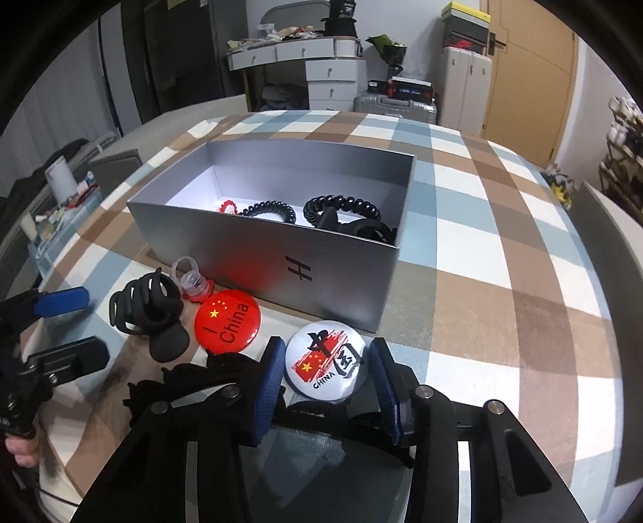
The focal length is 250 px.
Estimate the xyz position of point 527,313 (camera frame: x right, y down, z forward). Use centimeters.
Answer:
(14.2, 2.4, 13.4)

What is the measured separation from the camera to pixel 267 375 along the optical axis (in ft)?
0.284

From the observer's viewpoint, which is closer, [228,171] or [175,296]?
[175,296]

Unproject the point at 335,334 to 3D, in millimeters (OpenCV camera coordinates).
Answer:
(3, 28, 125)

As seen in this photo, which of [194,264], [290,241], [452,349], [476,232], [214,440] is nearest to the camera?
[214,440]

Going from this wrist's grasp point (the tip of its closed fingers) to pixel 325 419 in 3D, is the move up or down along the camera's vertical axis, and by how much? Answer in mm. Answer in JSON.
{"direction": "down", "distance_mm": 27}

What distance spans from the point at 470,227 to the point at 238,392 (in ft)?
0.702

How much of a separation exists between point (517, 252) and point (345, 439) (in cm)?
20.2

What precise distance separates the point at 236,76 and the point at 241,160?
2.019 metres

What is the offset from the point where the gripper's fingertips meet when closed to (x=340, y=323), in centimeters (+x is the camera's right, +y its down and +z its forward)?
(0.5, -1.3, 0.0)

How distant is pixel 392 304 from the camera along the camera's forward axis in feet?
0.477

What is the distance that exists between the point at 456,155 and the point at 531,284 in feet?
0.792

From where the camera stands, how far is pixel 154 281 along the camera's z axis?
107mm

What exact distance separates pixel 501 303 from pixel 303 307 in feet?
0.441

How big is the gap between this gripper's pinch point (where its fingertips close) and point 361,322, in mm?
21

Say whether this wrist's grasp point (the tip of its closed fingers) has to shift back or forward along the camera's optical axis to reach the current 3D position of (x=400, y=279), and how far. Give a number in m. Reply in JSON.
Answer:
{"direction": "forward", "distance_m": 0.028}

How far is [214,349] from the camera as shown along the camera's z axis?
0.124 m

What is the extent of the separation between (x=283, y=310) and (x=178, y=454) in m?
0.102

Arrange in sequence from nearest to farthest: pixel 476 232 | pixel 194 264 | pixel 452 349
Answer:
pixel 452 349 → pixel 194 264 → pixel 476 232

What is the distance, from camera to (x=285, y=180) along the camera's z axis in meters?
0.191

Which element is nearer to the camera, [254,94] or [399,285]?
[399,285]

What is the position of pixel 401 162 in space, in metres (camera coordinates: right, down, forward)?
(0.048, -0.077, 0.146)

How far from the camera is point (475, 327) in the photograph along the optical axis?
0.433 feet

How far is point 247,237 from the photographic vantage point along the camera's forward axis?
10.8 cm

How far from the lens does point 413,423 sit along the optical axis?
0.218ft

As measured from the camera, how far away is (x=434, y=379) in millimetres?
114

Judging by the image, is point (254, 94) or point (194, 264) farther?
point (254, 94)
